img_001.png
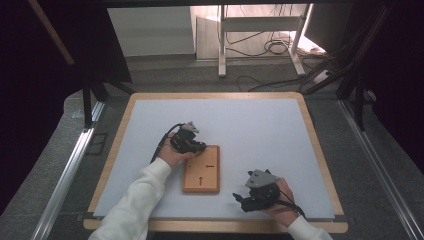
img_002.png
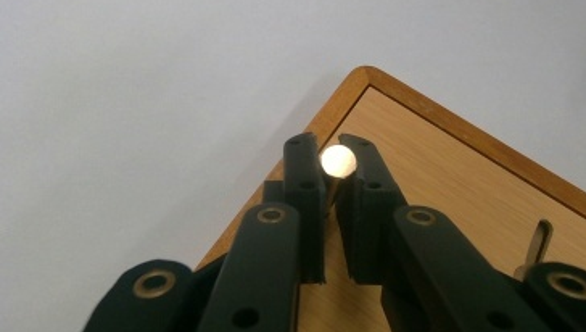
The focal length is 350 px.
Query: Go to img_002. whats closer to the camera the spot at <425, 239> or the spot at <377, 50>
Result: The closer one is the spot at <425, 239>.
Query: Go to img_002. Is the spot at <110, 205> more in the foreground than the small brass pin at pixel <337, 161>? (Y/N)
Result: N
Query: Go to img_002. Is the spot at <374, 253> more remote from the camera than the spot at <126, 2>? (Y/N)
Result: N
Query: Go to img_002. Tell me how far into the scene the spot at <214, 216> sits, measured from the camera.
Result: 13.1 cm.
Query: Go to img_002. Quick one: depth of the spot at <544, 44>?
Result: It's about 17.8 cm away.
